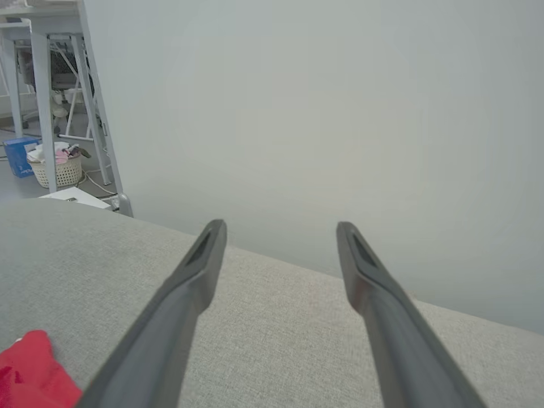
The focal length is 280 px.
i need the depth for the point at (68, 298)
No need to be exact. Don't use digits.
Thirty-three centimetres.
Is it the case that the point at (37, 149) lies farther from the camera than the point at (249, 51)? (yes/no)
Yes.
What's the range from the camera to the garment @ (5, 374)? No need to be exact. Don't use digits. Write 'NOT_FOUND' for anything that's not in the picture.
Twenty-two centimetres.
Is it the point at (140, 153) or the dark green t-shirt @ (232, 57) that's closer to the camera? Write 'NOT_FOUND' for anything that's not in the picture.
NOT_FOUND
